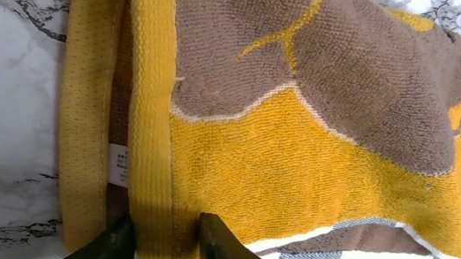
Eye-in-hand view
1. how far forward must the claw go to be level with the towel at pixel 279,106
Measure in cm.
3.8
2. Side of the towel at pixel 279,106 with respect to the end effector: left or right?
right
